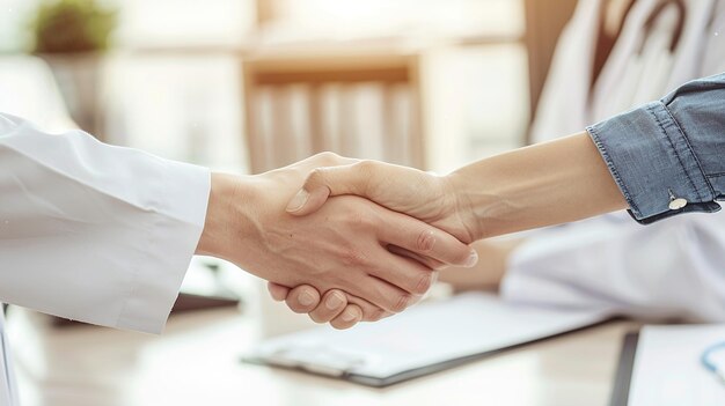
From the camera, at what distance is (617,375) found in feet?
3.28

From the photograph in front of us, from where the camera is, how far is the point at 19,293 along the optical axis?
3.14ft

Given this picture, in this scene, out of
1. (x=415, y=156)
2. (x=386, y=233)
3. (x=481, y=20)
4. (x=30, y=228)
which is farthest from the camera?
(x=481, y=20)

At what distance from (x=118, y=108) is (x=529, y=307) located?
268cm

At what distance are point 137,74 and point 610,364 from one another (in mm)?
3256

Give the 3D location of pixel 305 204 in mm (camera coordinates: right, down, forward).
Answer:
(-59, 1, 1133)

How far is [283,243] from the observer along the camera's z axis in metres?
1.16

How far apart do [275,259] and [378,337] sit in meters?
0.14

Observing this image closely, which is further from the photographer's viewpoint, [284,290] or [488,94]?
[488,94]

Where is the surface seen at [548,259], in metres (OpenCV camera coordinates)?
(0.21, 0.06, 1.26)

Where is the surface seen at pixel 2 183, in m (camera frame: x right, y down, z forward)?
(-0.31, -0.02, 0.94)

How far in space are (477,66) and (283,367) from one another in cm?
255

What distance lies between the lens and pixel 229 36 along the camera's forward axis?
396cm

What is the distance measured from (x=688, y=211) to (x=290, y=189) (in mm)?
414

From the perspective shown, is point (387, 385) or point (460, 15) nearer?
point (387, 385)

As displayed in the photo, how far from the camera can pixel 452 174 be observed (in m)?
1.16

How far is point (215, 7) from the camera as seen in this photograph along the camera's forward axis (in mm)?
3930

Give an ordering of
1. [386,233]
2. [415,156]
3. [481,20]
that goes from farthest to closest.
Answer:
[481,20]
[415,156]
[386,233]

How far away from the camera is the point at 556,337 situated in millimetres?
1162

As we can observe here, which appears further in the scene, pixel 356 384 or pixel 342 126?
pixel 342 126

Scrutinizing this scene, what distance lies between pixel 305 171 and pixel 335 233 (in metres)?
0.08

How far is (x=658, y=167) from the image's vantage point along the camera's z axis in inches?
38.0

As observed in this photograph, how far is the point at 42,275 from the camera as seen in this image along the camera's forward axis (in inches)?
37.8
